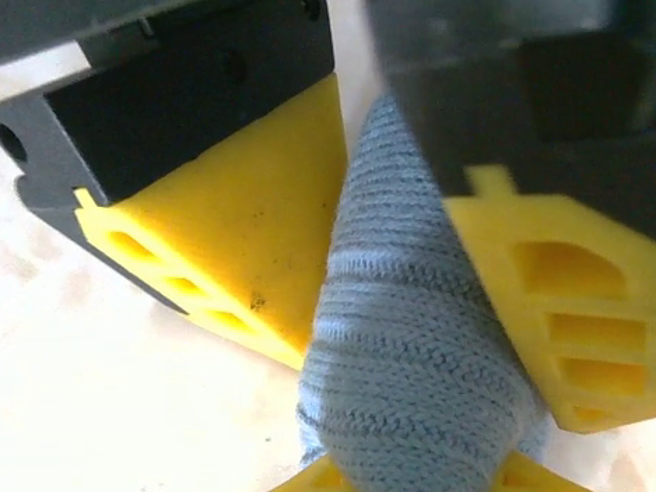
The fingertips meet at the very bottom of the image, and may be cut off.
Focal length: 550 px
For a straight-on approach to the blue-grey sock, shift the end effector 0.1 inches right and 1.1 inches up.
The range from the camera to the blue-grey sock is 2.8 inches.
